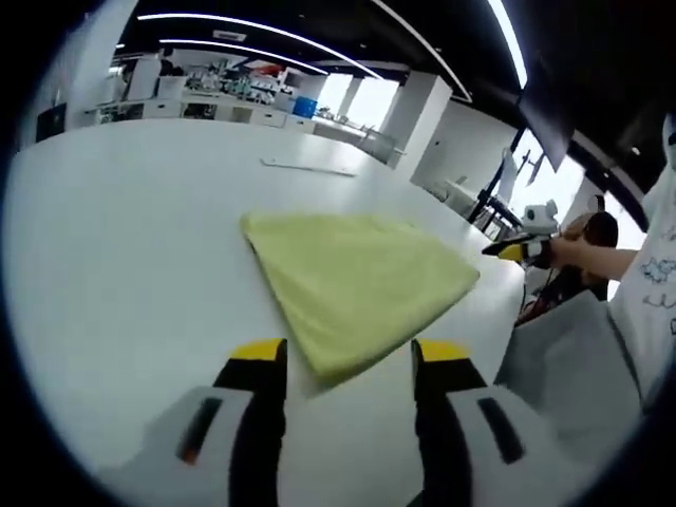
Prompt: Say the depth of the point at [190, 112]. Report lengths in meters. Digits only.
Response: 3.058

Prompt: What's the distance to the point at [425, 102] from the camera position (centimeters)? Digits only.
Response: 358.9

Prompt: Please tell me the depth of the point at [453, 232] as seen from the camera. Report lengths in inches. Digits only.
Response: 23.3

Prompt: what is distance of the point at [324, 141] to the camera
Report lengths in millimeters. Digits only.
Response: 1053

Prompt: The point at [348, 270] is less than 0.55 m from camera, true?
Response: yes

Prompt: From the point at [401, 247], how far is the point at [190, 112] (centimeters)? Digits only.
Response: 506.4

